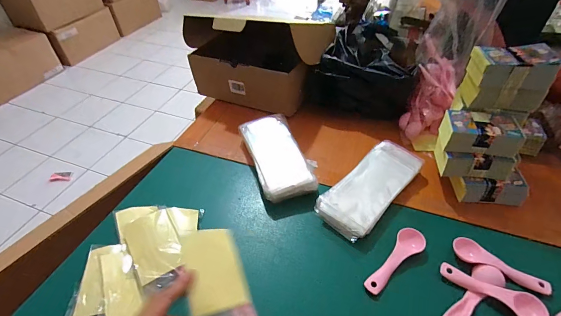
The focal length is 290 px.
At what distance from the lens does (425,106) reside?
1.854ft

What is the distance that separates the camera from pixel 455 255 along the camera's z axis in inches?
15.84

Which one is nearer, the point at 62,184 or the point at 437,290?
the point at 437,290

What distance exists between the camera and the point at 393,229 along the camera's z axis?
0.44 metres

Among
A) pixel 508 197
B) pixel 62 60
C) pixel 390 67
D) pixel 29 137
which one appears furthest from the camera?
pixel 62 60

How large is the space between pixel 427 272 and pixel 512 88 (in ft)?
0.96

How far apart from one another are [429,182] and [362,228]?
17.0 centimetres

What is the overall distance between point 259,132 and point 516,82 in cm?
40.3

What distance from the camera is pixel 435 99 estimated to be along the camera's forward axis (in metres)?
0.56

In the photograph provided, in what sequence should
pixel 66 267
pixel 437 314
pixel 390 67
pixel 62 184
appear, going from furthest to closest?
pixel 62 184 > pixel 390 67 > pixel 66 267 > pixel 437 314

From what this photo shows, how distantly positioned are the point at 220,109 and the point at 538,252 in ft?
2.00

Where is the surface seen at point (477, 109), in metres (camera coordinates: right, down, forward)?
(0.312, -0.077, 0.464)

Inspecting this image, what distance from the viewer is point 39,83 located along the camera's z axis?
88.34 inches

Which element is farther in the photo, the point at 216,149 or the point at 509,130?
the point at 216,149

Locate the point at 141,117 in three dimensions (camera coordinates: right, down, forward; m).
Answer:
(-0.957, -0.277, 2.017)

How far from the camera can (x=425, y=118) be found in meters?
0.56

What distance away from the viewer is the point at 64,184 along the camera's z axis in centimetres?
161.2

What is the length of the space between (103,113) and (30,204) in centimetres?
75.7

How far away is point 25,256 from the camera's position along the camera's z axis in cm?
58.2

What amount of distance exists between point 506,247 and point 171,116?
202.7 centimetres

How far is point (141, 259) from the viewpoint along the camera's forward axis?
383 millimetres

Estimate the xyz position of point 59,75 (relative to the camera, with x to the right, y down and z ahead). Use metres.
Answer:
(-1.760, -0.655, 2.324)

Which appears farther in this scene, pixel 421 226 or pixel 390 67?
pixel 390 67
